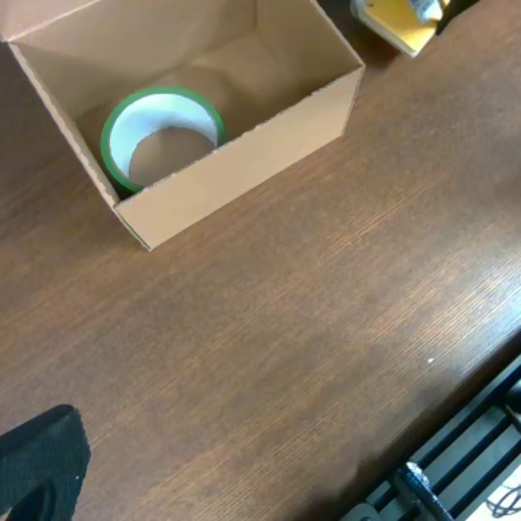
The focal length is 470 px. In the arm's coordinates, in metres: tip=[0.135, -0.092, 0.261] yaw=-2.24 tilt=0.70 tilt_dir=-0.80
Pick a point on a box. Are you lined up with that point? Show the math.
Box: pixel (256, 52)
Spot straight below the gripper: (279, 388)
Error right in the picture ≈ -0.029 m
Error up in the picture ≈ 0.295 m
Picture right, in the arm's axes = (cos(yaw), sin(yaw)) = (cos(-2.24), sin(-2.24)) = (-0.620, -0.784)
Picture up, in the arm's axes = (-sin(yaw), cos(yaw)) = (0.784, -0.620)
Move = error right · picture right + error up · picture up = -0.029 · (-0.620, -0.784) + 0.295 · (0.784, -0.620) = (0.249, -0.160) m
Goal = tip + move = (0.135, -0.092) + (0.249, -0.160) = (0.384, -0.252) m
Distance to move = √(0.249² + (-0.160)²) = 0.296 m
Lined up (within 0.02 m)? 0.296 ≥ 0.02, so no
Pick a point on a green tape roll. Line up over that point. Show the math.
Green tape roll: pixel (161, 107)
Spot straight below the gripper: (279, 388)
Error right in the picture ≈ -0.100 m
Error up in the picture ≈ 0.214 m
Picture right, in the arm's axes = (cos(yaw), sin(yaw)) = (cos(-2.24), sin(-2.24)) = (-0.620, -0.784)
Picture up, in the arm's axes = (-sin(yaw), cos(yaw)) = (0.784, -0.620)
Move = error right · picture right + error up · picture up = -0.100 · (-0.620, -0.784) + 0.214 · (0.784, -0.620) = (0.230, -0.054) m
Goal = tip + move = (0.135, -0.092) + (0.230, -0.054) = (0.365, -0.146) m
Distance to move = √(0.230² + (-0.054)²) = 0.236 m
Lined up already (within 0.02 m)? 0.236 ≥ 0.02, so no
